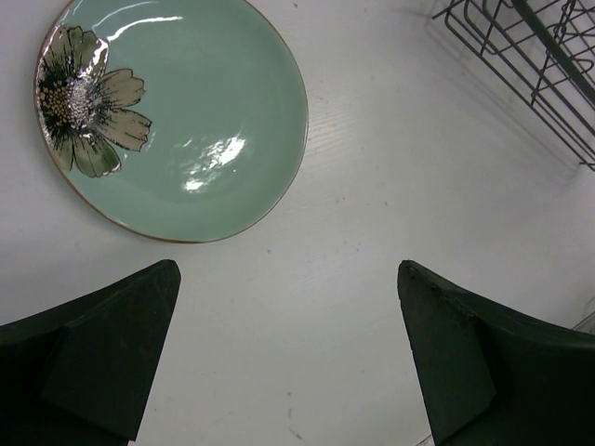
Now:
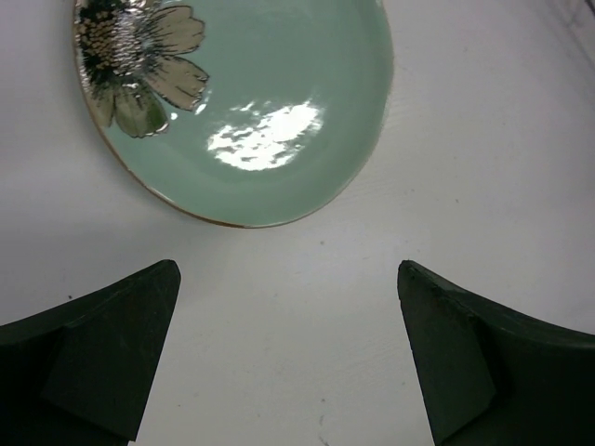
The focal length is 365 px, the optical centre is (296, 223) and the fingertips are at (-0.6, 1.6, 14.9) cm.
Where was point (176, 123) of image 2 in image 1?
[127, 162]
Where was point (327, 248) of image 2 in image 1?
[274, 256]
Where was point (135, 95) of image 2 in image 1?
[90, 143]
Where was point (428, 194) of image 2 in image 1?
[358, 201]
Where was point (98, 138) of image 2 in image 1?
[61, 180]
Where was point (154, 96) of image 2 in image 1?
[107, 142]
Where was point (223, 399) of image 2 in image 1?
[195, 399]
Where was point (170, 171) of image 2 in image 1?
[126, 201]
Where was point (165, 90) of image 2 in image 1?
[115, 137]
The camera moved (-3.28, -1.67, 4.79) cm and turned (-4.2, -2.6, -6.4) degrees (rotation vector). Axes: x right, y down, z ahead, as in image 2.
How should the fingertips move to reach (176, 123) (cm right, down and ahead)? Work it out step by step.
Same point in image 1: (127, 162)
Lens distortion: small
Corrected for the turn = (127, 162) rotated by (4.2, 2.6, 6.4) degrees = (153, 118)
Disparity in x = 153 - 176 = -23 px
Pixels from centre = 153 - 296 = -143 px
Depth = (focal length * move right - pixels from centre * move ahead) / disparity = (365 * (-3.28) - (-143) * 4.79) / (-23) = (-1197.2 - (-684.97)) / (-23) = -512.23 / (-23) = 22.3 cm
Right of the camera = (x - centre x) * depth / focal length = (176 - 296) * 22.3 / 365 = -7.3 cm
Down from the camera = (y - centre y) * depth / focal length = (123 - 223) * 22.3 / 365 = -6.1 cm
From the fingertips = (right, down, depth) - fingertips = (-7.3, -6.1, 22.3) - (-0.6, 1.6, 14.9) = (-6.7, -7.7, 7.4) cm
Is that point where the fingertips would close? no
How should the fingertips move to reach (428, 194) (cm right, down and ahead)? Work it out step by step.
Same point in image 1: (358, 201)
Lens distortion: small
Corrected for the turn = (358, 201) rotated by (4.2, 2.6, 6.4) degrees = (379, 182)
Disparity in x = 379 - 428 = -49 px
Pixels from centre = 379 - 296 = 83 px
Depth = (focal length * move right - pixels from centre * move ahead) / disparity = (365 * (-3.28) - 83 * 4.79) / (-49) = (-1197.2 - 397.57) / (-49) = -1594.77 / (-49) = 32.5 cm
Right of the camera = (x - centre x) * depth / focal length = (428 - 296) * 32.5 / 365 = 11.8 cm
Down from the camera = (y - centre y) * depth / focal length = (194 - 223) * 32.5 / 365 = -2.6 cm
From the fingertips = (right, down, depth) - fingertips = (11.8, -2.6, 32.5) - (-0.6, 1.6, 14.9) = (12.4, -4.2, 17.6) cm
Is that point where the fingertips would close? no
